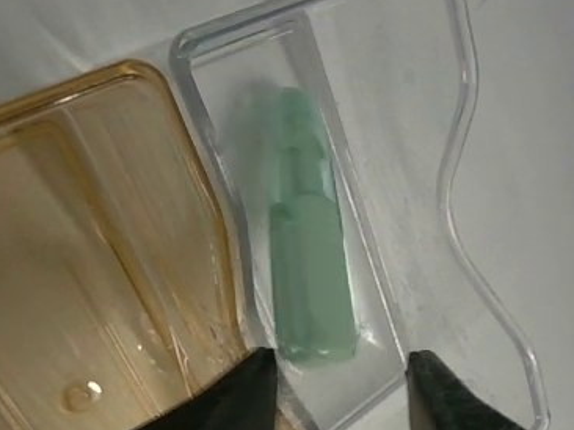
Query: Would the tool's pointing direction hit within 0.05 m of the green highlighter? (yes/no)
Result: Yes
